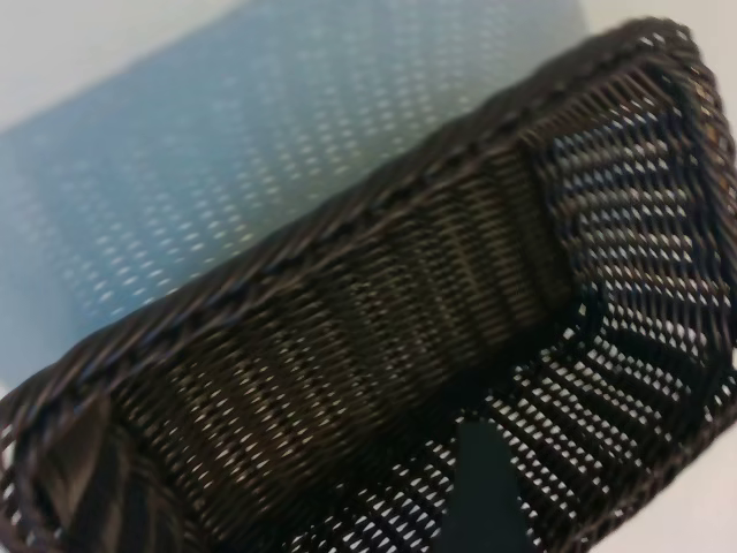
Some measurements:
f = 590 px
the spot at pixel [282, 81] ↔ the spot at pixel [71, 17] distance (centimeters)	8.5
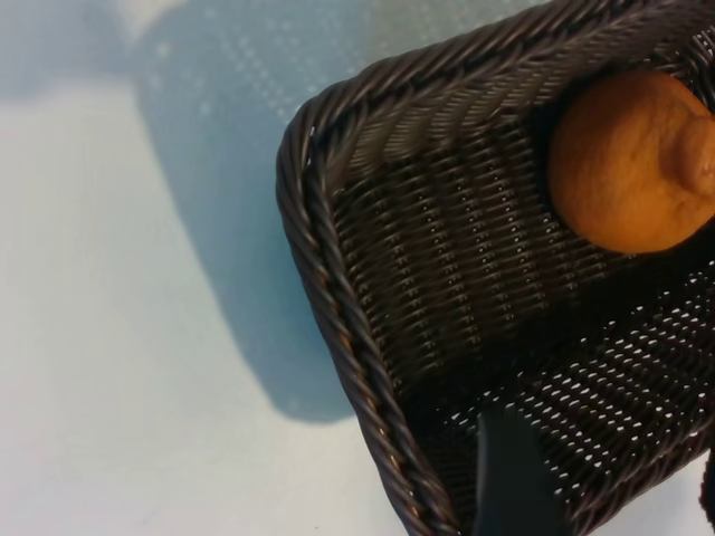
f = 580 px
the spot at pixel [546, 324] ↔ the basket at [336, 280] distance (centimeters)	19.3
